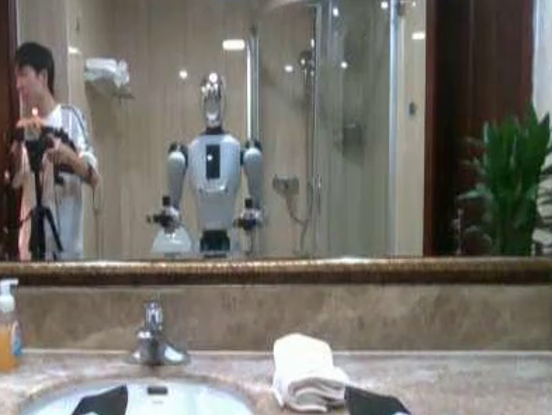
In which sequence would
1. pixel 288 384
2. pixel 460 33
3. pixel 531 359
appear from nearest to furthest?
pixel 288 384
pixel 531 359
pixel 460 33

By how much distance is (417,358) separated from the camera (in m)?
1.087

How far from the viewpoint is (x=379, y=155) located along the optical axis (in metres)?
3.055

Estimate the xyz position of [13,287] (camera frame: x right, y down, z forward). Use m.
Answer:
(-0.610, 0.137, 0.972)

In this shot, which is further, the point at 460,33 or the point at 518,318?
the point at 460,33

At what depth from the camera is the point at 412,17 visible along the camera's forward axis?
8.299 ft

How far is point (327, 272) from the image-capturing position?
1085mm

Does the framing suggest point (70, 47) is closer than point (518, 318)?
No

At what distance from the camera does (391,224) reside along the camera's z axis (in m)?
2.713

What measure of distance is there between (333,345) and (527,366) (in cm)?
40.7

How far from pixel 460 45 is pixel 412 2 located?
1.602 ft

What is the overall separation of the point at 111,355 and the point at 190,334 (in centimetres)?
19.7

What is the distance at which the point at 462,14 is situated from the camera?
213.4 centimetres

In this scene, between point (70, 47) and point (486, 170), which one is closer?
point (486, 170)

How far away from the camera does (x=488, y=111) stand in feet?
6.293

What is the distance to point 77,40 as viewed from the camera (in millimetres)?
2557

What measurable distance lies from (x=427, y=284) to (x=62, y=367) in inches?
34.13

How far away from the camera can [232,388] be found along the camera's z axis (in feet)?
3.044

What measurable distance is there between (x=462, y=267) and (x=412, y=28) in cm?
164.9

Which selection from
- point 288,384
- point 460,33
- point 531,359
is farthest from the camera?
point 460,33

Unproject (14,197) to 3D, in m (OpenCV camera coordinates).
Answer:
(-1.259, -0.041, 2.039)

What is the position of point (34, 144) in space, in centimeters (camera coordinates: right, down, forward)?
(-111.8, -22.4, 198.1)

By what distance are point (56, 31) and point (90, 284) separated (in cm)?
170.2
